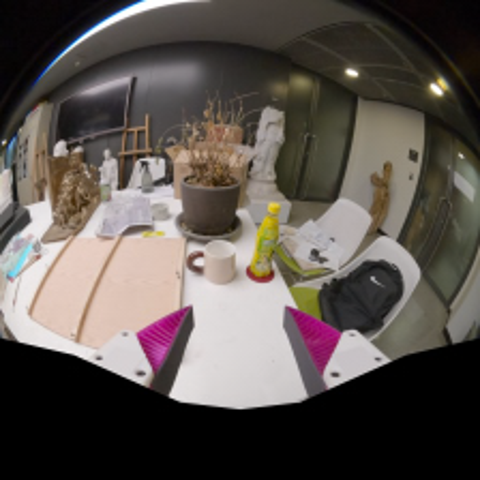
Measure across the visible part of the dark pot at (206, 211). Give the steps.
True span ≈ 18.6 cm
Edges: (183, 205), (234, 209)
Span in pixels = √((234 - 183)² + (209 - 205)²) = 51 px
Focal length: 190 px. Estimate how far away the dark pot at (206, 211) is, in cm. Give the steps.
Depth = focal length · true span / span in pixels = 190 · 18.6 / 51 = 69.3 cm
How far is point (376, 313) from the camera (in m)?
0.602
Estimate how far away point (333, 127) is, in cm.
277.8
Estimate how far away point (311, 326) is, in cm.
11.9
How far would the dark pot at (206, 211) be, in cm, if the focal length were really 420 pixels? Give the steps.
Depth = focal length · true span / span in pixels = 420 · 18.6 / 51 = 153.2 cm
